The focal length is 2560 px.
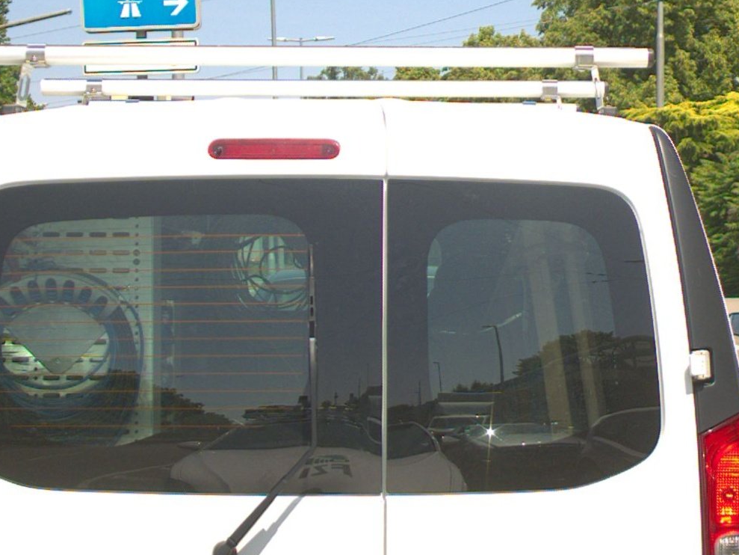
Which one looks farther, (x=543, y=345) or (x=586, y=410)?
(x=543, y=345)

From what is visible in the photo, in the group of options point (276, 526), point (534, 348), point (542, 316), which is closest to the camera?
point (276, 526)

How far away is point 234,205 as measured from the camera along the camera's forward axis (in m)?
4.44

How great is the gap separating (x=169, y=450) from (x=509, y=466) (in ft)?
1.95

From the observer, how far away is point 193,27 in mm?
26302

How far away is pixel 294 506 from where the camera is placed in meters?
4.40

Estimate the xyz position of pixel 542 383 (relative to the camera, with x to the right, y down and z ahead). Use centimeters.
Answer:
(33, 20, 491)

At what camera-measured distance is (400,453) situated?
4427 mm

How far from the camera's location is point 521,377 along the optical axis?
17.6ft

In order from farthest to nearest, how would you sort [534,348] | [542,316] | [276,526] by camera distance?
[534,348], [542,316], [276,526]

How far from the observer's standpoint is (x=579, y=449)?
468 cm

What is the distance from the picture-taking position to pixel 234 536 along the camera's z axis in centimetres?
441

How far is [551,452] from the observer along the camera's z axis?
4.99 m

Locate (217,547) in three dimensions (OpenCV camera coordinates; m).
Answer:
(-0.26, 0.46, 4.37)

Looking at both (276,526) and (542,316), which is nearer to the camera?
(276,526)

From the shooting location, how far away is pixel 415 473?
4413 millimetres

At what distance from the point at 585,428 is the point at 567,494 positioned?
7.9 inches

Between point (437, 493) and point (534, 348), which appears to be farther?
point (534, 348)

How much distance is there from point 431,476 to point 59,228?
2.59 feet

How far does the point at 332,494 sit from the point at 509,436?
321 mm

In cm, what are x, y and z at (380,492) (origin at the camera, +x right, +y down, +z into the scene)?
(2, 37, 442)

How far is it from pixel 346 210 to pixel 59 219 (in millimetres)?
513

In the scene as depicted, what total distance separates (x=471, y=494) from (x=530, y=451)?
2.63ft
